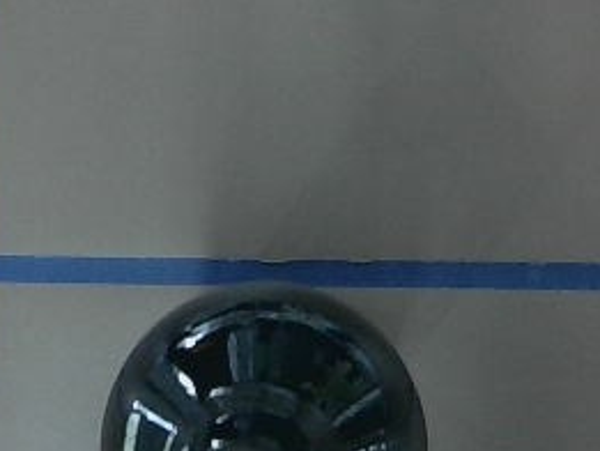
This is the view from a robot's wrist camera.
<question>Tell me the distance from the viewpoint to the surface at (550, 173). Answer in centimetres. No need to be exact.</question>
<answer>The camera is 39 cm from the surface at (550, 173).</answer>
<question>Need depth of the surface at (541, 182) from the camera. Answer in centimetres. No need to be exact.</question>
<answer>The camera is 39 cm from the surface at (541, 182).</answer>
<question>Would you say the surface at (242, 67) or the surface at (159, 353) is farther from the camera?</question>
<answer>I'd go with the surface at (242, 67).</answer>
